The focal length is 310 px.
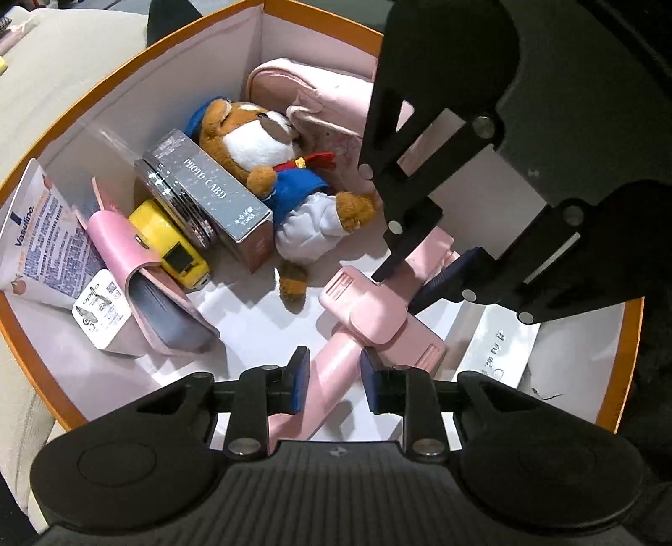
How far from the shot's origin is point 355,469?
0.177 feet

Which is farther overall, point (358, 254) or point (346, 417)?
point (358, 254)

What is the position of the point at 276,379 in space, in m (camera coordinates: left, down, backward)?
(0.022, 0.035, -0.106)

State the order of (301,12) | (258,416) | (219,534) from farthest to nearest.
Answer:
(301,12), (258,416), (219,534)

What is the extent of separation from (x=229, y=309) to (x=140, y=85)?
6.86 inches

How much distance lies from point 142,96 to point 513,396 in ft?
0.842

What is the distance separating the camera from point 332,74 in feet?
0.624

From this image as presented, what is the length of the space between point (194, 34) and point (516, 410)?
10.57 inches

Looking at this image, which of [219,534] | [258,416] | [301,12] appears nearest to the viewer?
[219,534]

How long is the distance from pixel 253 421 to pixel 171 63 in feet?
0.732

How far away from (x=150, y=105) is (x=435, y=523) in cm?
25.6

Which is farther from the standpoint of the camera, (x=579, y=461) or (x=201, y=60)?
(x=201, y=60)

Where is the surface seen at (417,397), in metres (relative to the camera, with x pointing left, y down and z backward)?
(-0.022, 0.033, -0.083)

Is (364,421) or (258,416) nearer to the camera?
(258,416)

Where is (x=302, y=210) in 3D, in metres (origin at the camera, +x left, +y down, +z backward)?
(0.024, -0.046, -0.200)

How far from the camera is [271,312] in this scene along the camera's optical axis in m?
0.220

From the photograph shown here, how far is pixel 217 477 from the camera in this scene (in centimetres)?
5.0

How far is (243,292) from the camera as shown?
0.221m

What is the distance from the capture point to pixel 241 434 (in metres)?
0.065

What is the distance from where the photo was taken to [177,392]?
3.17 inches

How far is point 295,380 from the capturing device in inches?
4.20

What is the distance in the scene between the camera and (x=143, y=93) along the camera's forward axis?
0.153 meters

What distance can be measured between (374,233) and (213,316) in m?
0.139
